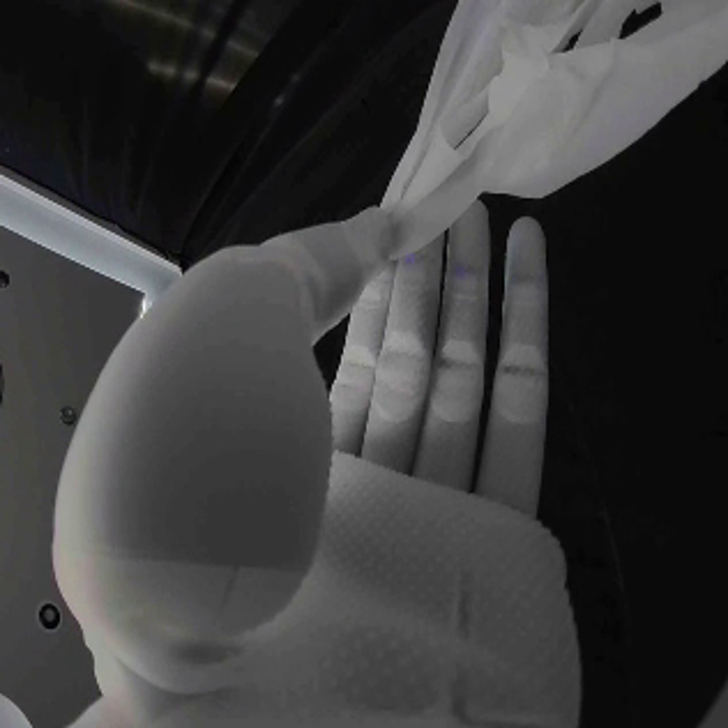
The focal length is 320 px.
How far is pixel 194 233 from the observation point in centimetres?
128.5

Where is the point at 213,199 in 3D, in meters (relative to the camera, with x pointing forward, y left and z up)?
(1.174, 0.652, 0.578)

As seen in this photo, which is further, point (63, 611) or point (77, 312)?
point (77, 312)

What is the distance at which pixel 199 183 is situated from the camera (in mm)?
1116

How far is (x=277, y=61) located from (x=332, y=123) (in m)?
0.352

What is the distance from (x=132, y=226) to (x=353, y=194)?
117.6 centimetres

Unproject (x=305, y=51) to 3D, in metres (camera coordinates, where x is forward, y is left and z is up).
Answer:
(0.863, 0.167, 0.881)

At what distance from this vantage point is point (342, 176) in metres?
0.759

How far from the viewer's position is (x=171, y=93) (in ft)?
2.629

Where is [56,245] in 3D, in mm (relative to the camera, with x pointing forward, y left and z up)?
(829, 1263, 362)

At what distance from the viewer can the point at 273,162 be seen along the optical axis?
996 mm

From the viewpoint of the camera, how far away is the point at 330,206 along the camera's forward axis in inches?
30.50

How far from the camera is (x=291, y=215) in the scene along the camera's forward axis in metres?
0.875

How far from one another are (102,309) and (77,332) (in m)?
0.144

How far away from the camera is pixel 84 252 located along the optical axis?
93.7cm

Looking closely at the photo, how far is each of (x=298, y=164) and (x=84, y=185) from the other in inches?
39.36

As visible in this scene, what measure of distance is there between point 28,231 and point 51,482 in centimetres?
83.9

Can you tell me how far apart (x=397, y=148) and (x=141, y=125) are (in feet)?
3.269

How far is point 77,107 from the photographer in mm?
643

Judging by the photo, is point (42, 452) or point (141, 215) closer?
point (42, 452)

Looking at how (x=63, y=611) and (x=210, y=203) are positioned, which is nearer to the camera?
(x=63, y=611)
